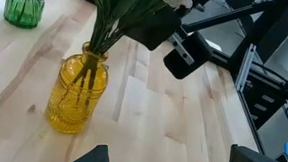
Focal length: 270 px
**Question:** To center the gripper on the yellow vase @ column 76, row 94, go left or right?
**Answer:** left

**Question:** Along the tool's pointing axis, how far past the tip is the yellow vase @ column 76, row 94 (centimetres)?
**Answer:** 22.8 cm

